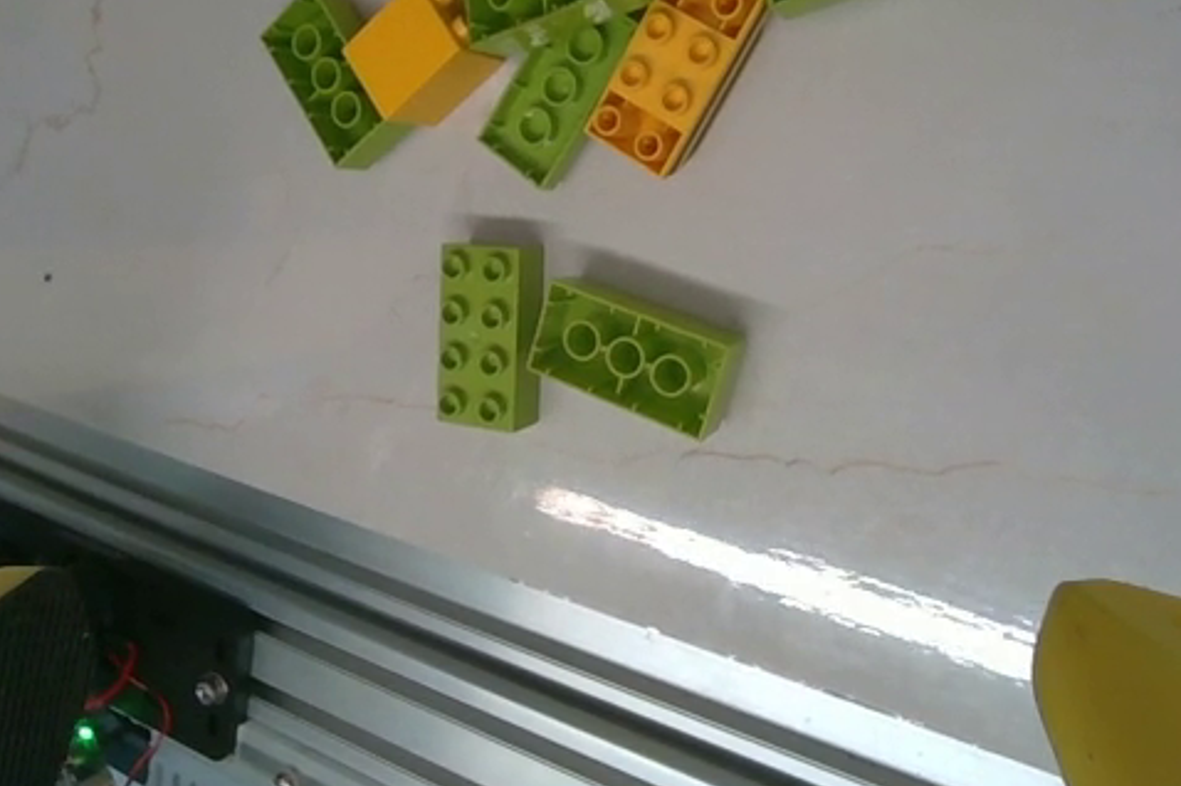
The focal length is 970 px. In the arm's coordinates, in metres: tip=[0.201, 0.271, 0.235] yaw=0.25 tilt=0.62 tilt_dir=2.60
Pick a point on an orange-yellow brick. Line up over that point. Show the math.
Orange-yellow brick: at (413, 63)
Spot straight below the gripper: (886, 362)
Offset right in the picture ≈ -0.149 m
Offset up in the picture ≈ 0.096 m
Picture right, in the arm's axes = (cos(yaw), sin(yaw)) = (cos(0.25), sin(0.25)) = (0.969, 0.247)
Picture up, in the arm's axes = (-sin(yaw), cos(yaw)) = (-0.247, 0.969)
Move = offset right * picture right + offset up * picture up = -0.149 * (0.969, 0.247) + 0.096 * (-0.247, 0.969) = (-0.168, 0.056) m
New position = tip + move = (0.201, 0.271) + (-0.168, 0.056) = (0.033, 0.327) m
Distance to move = sqrt((-0.168)^2 + 0.056^2) = 0.177 m
Lined up already (within 0.02 m)? 0.177 >= 0.02, so no
